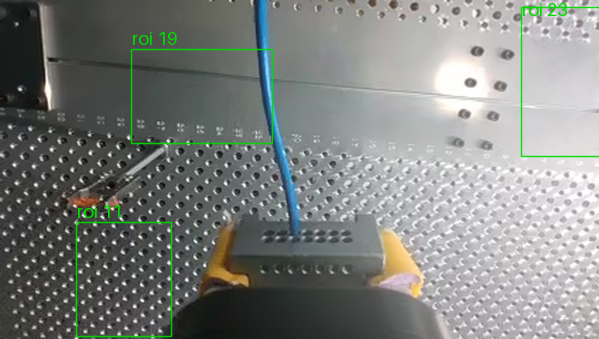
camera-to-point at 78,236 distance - 0.472 m
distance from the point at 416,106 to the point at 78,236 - 0.390 m
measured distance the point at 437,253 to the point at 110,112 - 0.381 m
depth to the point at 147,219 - 0.466 m
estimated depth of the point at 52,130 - 0.438 m
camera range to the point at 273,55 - 0.415 m
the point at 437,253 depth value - 0.483 m
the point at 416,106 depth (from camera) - 0.432 m
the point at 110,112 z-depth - 0.430 m
